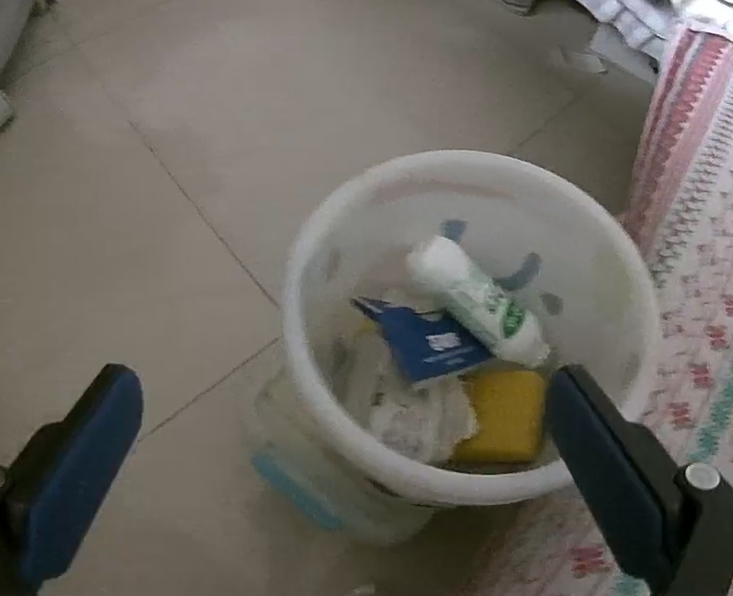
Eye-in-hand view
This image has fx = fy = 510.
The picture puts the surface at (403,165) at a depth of eleven inches.
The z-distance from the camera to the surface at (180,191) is twenty-two inches.
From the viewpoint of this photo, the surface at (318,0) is twenty-nine inches away.
